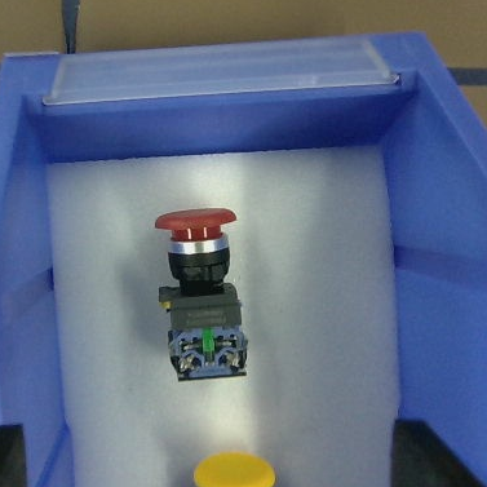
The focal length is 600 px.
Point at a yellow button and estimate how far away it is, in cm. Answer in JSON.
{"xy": [237, 478], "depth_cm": 29.4}
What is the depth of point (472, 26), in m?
0.331
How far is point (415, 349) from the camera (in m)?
0.300
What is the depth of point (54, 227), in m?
0.312
